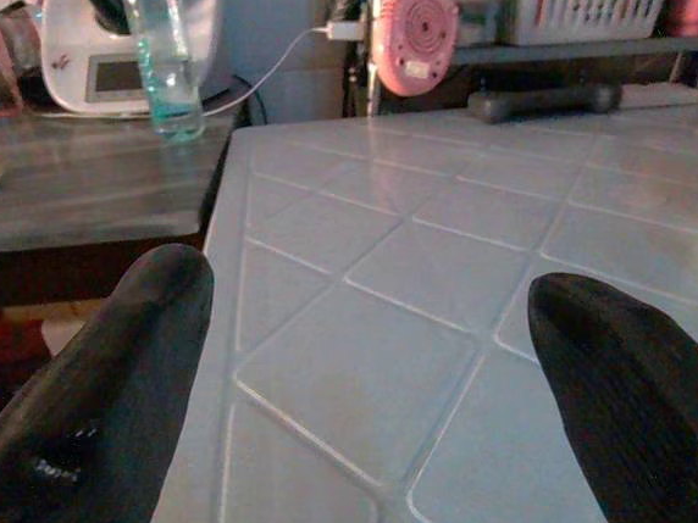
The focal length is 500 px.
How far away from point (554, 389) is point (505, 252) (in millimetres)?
262

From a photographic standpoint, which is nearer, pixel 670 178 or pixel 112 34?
pixel 670 178

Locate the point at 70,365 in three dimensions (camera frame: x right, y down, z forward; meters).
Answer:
(-0.036, 0.013, 0.062)

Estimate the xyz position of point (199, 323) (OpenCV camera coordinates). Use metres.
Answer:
(-0.029, 0.012, 0.093)

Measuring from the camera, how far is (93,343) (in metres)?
0.07

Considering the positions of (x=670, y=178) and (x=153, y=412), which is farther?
(x=670, y=178)

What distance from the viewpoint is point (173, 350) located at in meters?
0.08

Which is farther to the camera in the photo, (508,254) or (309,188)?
(309,188)

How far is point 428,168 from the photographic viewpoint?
0.50m

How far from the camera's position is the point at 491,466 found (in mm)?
195

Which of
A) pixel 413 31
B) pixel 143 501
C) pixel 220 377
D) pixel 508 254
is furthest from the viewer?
pixel 413 31

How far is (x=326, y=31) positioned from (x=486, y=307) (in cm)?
61.7

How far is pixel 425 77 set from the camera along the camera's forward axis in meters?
0.65

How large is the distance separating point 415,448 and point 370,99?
1.951 ft

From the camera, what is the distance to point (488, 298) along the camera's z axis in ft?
0.97

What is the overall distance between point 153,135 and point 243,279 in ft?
1.42

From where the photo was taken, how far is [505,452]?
20.1 centimetres

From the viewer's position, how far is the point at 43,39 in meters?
0.75

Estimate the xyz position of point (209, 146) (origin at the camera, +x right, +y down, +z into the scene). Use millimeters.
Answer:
(-176, -144, 608)

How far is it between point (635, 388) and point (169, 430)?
0.07m

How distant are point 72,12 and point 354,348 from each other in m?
0.80

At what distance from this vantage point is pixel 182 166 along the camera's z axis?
54.7cm

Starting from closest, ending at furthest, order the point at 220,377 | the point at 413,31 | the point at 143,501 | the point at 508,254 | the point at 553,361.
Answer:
the point at 143,501 < the point at 553,361 < the point at 220,377 < the point at 508,254 < the point at 413,31
